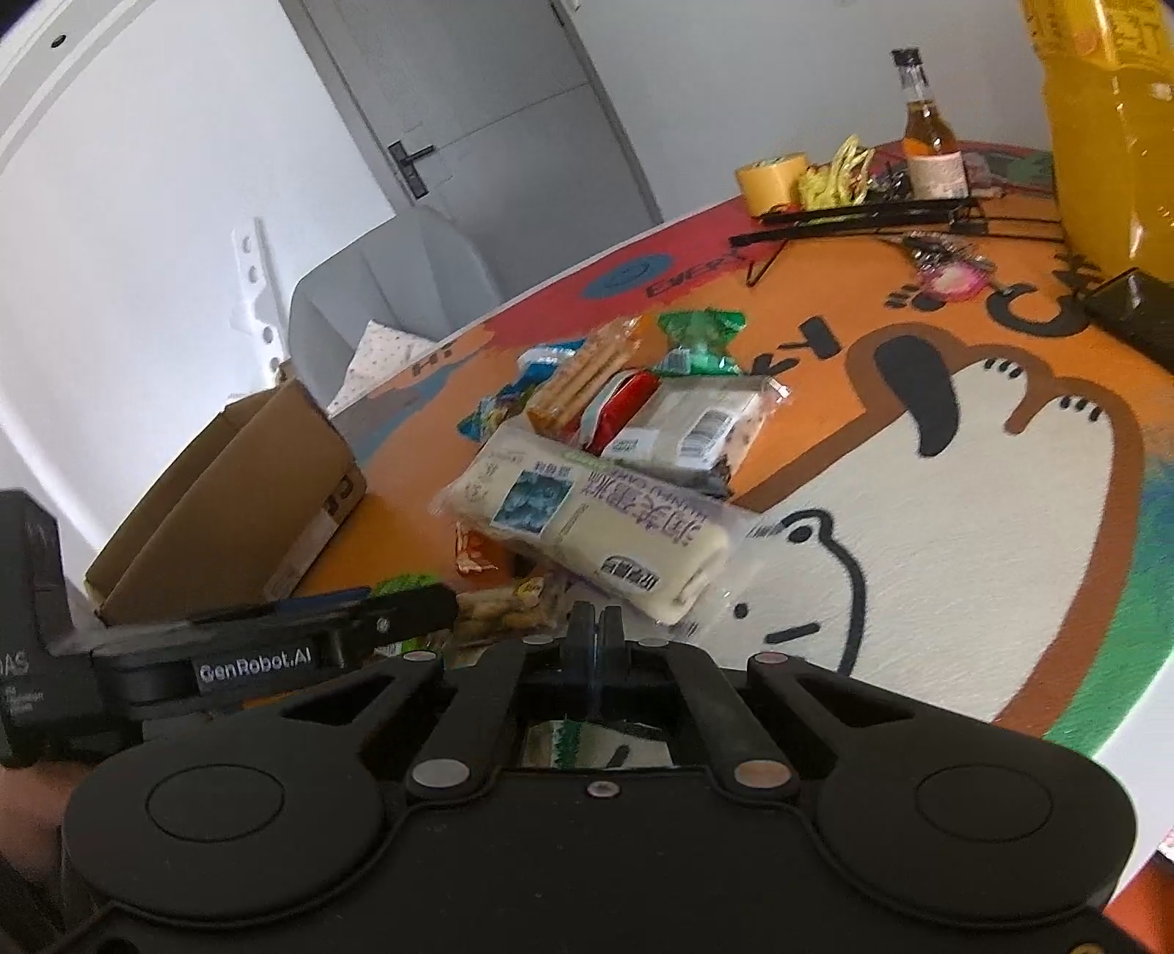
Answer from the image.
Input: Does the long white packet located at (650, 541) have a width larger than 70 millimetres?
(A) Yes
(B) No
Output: (B)
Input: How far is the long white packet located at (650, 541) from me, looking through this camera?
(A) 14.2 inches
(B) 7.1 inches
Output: (B)
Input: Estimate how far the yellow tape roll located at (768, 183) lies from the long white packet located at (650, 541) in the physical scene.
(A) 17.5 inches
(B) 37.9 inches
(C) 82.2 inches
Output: (A)
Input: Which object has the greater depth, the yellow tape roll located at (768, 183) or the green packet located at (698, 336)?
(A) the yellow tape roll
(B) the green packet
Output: (A)
